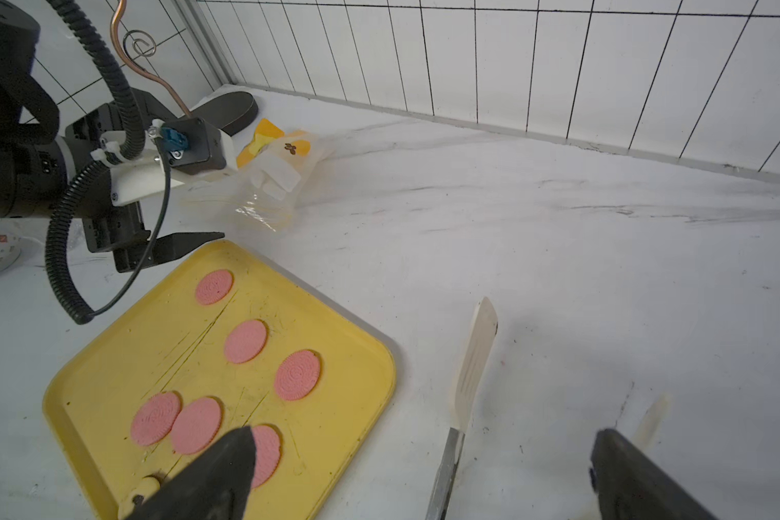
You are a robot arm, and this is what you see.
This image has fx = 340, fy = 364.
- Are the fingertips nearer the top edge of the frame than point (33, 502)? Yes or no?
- Yes.
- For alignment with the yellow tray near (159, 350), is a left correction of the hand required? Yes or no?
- yes
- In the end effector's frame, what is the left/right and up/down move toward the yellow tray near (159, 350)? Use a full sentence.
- The sideways and vertical offset from the gripper's axis to the yellow tray near (159, 350) is 27.3 centimeters to the left and 15.7 centimeters down.
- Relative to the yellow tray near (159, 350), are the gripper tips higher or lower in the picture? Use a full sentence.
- The gripper tips are lower in the picture.
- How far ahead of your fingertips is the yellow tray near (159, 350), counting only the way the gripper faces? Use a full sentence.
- Only counting the approach direction, the yellow tray near (159, 350) is forward of the fingertip plane by 21.1 centimeters.
